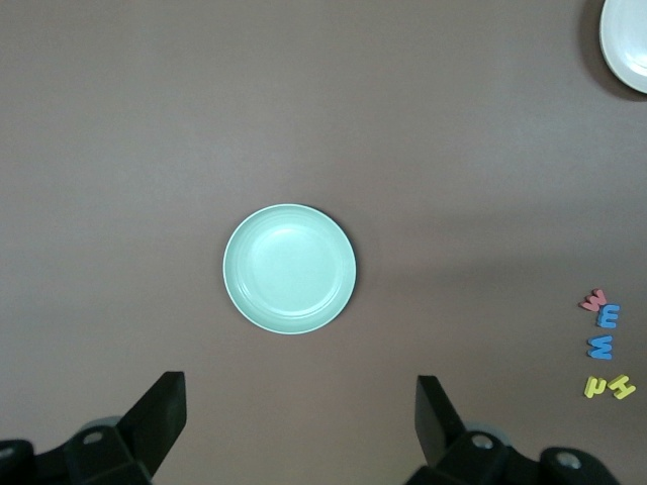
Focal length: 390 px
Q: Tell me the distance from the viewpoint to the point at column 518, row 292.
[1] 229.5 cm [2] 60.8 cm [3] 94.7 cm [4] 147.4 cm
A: 2
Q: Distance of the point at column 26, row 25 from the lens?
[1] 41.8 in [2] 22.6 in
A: 2
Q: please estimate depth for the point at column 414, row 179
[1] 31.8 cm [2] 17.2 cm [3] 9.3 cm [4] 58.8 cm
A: 4
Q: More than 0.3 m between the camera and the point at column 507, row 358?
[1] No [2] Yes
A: 2
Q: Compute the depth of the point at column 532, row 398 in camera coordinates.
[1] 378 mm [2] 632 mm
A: 2
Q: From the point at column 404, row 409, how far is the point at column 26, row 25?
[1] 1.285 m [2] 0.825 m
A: 2
